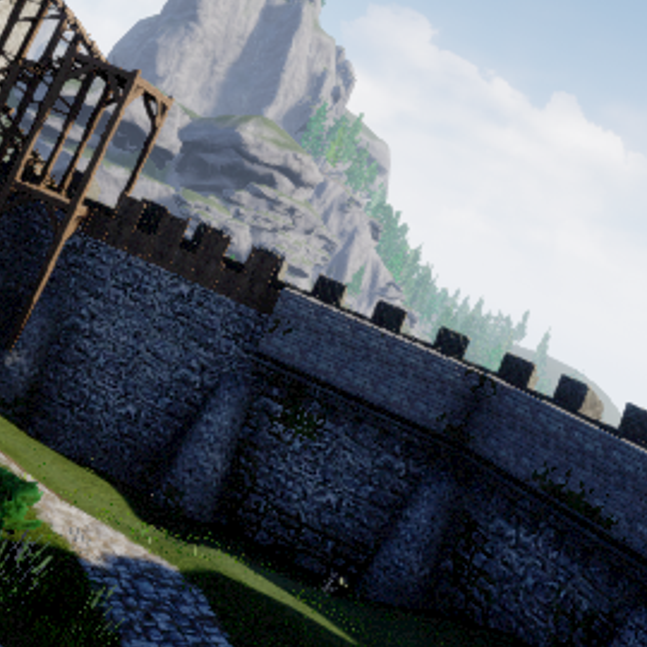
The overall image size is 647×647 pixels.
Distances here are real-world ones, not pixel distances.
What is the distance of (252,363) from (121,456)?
6.23m

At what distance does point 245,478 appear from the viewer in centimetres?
3056

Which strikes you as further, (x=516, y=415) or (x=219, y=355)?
(x=219, y=355)

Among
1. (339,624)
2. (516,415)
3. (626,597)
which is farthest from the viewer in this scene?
(516,415)

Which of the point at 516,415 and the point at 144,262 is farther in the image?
the point at 144,262

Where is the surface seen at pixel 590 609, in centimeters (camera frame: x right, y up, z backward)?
(774, -791, -2429)

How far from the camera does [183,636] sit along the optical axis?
1711 cm

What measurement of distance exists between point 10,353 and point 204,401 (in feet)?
25.5

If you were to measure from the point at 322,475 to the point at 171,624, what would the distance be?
13.1m

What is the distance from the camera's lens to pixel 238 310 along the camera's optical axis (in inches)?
1200

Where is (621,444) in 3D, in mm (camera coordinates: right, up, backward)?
(8913, -3331, -24019)

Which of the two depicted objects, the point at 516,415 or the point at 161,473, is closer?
the point at 516,415

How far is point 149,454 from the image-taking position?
31.1 metres

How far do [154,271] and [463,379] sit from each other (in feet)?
41.7

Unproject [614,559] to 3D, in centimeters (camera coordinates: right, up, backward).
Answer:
(833, -640, -2367)

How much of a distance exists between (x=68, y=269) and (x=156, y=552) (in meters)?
15.1

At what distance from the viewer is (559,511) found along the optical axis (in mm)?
25293

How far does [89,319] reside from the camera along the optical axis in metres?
31.4

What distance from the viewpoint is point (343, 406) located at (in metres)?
29.9

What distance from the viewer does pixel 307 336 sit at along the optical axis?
29.6 m

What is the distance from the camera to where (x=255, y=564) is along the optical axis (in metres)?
26.9

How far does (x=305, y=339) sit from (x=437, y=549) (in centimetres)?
853

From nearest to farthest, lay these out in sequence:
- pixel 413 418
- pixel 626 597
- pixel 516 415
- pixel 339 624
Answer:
1. pixel 339 624
2. pixel 626 597
3. pixel 516 415
4. pixel 413 418
